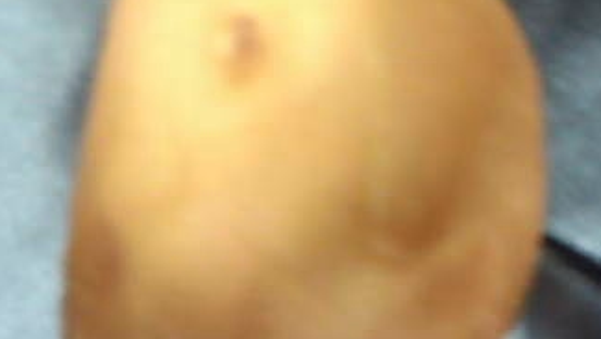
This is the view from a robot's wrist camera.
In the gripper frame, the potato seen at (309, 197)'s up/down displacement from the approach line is 28mm up.
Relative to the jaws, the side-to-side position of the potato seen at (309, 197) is 7mm to the right.
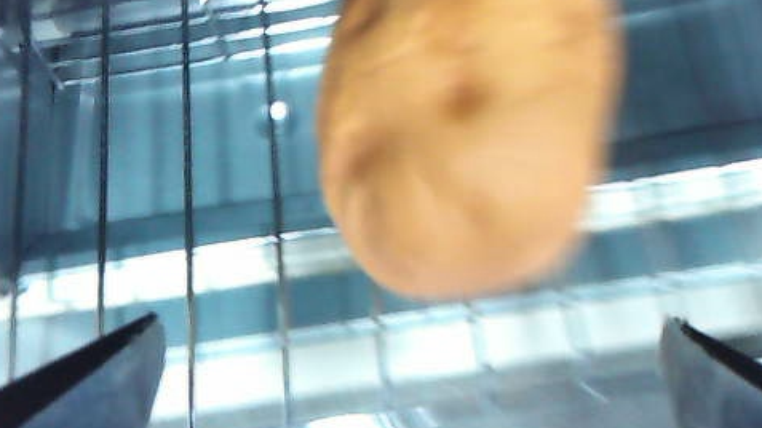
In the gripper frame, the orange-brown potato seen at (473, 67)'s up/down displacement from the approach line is 47mm up.
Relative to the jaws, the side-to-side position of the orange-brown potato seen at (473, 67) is 9mm to the right.
